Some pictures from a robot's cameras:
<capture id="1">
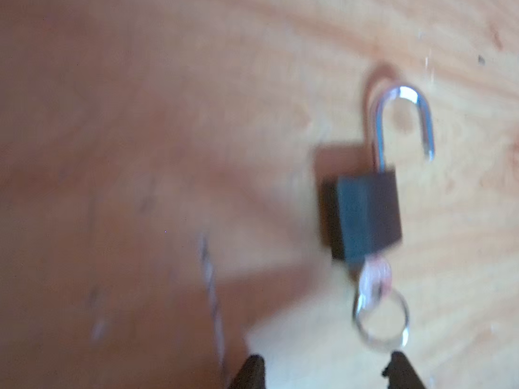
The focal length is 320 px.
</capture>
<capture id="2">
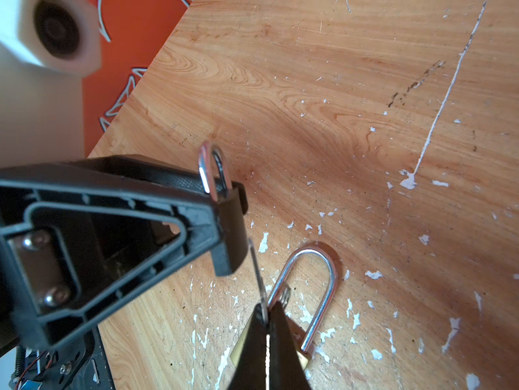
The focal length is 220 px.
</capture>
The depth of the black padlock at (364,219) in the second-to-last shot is 106 millimeters.
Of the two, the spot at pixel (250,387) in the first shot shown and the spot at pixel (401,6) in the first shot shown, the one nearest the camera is the spot at pixel (250,387) in the first shot shown.
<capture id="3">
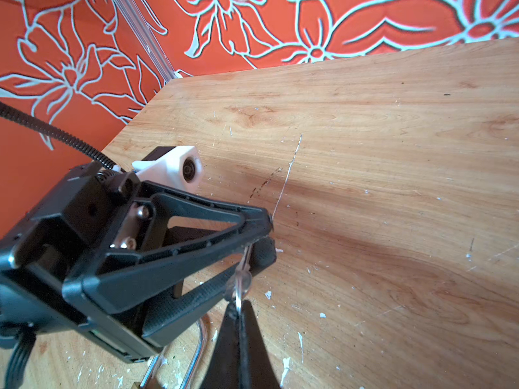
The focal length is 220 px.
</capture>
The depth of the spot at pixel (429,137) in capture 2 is 178 millimeters.
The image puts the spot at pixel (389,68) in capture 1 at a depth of 126 millimeters.
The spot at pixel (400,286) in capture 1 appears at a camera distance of 131 millimeters.
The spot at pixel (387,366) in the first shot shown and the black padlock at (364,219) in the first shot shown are 65 millimeters apart.
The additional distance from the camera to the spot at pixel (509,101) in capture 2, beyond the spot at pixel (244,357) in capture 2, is 90 millimeters.
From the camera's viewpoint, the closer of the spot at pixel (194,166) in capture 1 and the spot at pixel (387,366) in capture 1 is the spot at pixel (194,166) in capture 1.
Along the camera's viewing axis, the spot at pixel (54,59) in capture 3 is 474 millimeters out.
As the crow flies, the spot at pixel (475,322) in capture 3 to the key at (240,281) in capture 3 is 170 millimeters.
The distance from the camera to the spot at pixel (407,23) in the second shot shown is 218 millimeters.
